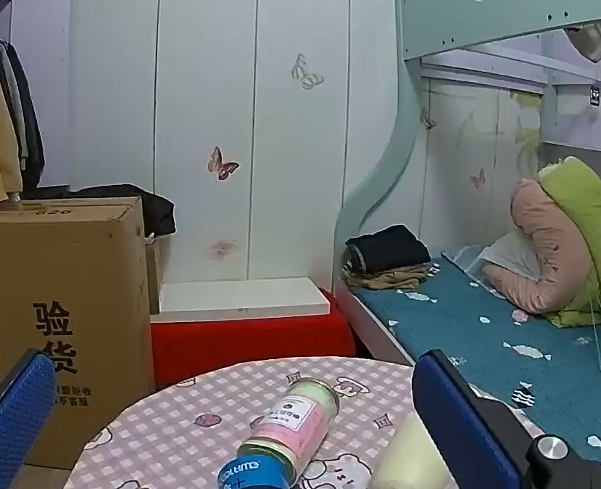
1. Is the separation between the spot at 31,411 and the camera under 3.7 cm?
no
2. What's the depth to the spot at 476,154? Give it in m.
Maybe 2.037 m.
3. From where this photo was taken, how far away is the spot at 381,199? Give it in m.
1.963 m from the camera.
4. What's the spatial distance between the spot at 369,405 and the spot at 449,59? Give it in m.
That's roughly 1.748 m.
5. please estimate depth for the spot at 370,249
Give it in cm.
It's 178.3 cm away.
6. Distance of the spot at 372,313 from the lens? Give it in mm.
1624 mm, roughly.
